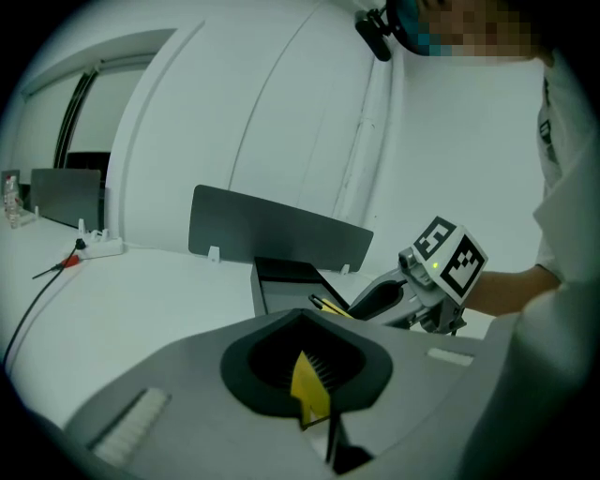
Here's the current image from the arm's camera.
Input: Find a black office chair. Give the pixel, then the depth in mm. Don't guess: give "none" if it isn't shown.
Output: none
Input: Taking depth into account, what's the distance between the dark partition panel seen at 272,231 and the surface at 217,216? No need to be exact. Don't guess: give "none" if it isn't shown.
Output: Somewhere around 198 mm.
